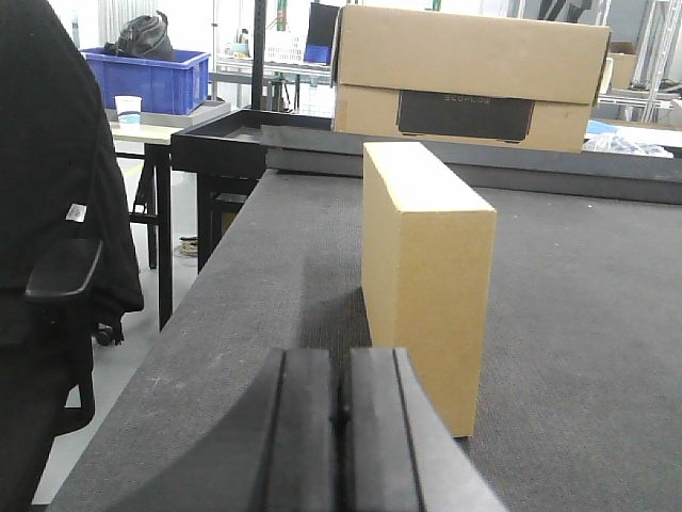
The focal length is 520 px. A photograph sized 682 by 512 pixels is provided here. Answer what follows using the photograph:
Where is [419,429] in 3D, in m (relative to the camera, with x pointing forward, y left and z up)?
(0.086, -0.015, -0.031)

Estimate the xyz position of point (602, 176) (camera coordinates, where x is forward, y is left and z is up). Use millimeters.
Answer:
(971, -504, 106)

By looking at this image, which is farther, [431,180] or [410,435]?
[431,180]

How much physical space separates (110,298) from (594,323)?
2.850 feet

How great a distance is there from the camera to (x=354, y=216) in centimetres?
77.1

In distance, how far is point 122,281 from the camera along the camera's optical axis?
1.065 meters

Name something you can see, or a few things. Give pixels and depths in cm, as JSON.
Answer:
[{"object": "black chair", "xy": [57, 249], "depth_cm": 86.5}, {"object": "package", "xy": [426, 277], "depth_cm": 29.5}, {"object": "big box", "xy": [469, 69], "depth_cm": 94.1}, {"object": "blue bin", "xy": [150, 80], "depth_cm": 160.7}]

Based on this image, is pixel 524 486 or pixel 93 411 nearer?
pixel 524 486

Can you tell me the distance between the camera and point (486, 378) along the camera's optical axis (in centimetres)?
40.2

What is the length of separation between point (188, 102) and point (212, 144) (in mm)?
346

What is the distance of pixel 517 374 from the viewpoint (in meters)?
0.410

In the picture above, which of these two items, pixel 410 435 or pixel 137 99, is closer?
pixel 410 435

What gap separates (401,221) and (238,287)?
0.930ft

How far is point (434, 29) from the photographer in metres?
0.918

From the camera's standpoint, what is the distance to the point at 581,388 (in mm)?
399

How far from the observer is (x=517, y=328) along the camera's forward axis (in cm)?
48.3

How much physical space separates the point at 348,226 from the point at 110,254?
0.552 metres

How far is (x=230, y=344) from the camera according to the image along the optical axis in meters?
0.429
